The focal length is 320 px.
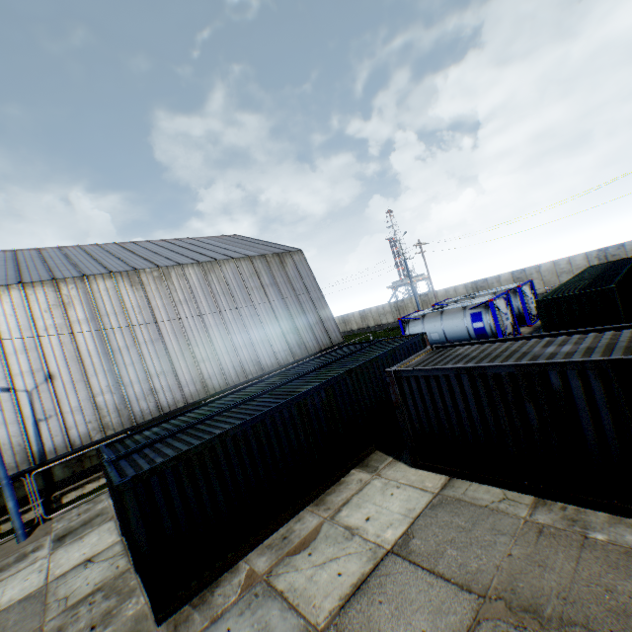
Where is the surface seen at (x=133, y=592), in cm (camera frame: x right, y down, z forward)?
(-439, 667, 761)

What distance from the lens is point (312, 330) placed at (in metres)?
27.3

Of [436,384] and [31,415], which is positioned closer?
[436,384]

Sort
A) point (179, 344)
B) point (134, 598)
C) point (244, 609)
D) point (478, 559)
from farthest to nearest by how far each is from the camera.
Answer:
point (179, 344), point (134, 598), point (244, 609), point (478, 559)

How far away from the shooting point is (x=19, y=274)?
18922 millimetres

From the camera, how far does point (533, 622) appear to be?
4602 mm

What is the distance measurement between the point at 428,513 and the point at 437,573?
1.59 metres

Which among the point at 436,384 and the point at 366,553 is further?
the point at 436,384

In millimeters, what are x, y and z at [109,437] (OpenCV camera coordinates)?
(-10997, 6483, 16797)

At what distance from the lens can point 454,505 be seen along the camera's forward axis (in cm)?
738

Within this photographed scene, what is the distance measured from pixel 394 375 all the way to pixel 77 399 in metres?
17.1

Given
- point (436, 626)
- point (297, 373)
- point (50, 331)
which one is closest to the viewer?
point (436, 626)

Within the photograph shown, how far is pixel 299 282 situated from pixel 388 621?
25.0m

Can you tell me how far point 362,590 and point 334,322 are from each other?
77.5 feet

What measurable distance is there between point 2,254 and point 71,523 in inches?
903

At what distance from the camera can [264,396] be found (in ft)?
36.7

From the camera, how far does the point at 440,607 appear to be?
17.0ft

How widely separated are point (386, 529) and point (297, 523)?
8.07 ft

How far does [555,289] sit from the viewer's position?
1573cm

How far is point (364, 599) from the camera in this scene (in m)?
5.71

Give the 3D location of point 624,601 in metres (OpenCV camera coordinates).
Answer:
(4.42, 4.10, 4.53)

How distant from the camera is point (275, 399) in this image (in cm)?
1034

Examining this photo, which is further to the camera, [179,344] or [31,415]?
[179,344]
